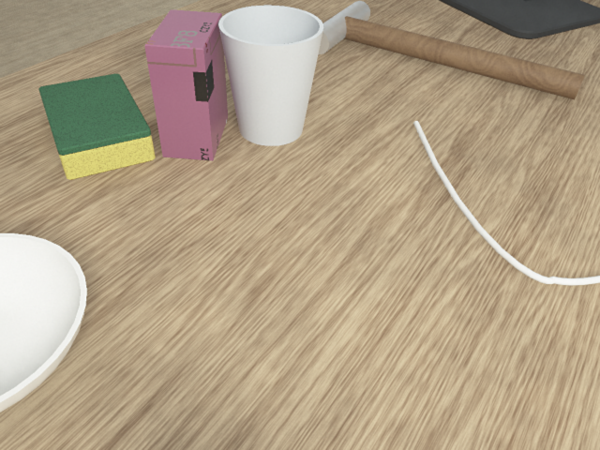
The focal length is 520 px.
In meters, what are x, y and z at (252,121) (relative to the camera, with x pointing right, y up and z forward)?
(-0.038, 0.084, 0.421)

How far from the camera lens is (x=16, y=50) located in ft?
8.275

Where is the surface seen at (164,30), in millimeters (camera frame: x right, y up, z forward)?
(-98, 140, 374)

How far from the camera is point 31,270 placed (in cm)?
30.0

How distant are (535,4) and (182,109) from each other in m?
0.550

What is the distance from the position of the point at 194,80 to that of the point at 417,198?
7.29 inches

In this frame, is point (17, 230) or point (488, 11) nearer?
point (17, 230)

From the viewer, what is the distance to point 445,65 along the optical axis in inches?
21.93

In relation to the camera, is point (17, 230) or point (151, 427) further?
point (17, 230)

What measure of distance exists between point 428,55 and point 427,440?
1.392ft

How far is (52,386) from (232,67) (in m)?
0.252

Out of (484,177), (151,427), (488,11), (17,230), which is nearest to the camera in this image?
(151,427)

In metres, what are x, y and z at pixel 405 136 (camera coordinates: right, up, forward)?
(0.093, 0.078, 0.456)

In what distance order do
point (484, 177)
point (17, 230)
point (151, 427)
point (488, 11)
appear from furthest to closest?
point (488, 11) → point (484, 177) → point (17, 230) → point (151, 427)

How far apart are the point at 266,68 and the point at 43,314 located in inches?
8.73

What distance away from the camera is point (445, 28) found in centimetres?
64.5

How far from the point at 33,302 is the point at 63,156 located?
0.409ft

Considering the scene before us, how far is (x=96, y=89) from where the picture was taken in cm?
43.7

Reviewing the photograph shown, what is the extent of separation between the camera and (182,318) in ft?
0.987

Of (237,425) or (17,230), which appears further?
(17,230)

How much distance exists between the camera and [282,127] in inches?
16.69

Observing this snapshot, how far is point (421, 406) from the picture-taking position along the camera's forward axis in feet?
0.872

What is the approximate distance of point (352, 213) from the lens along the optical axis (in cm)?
37.6
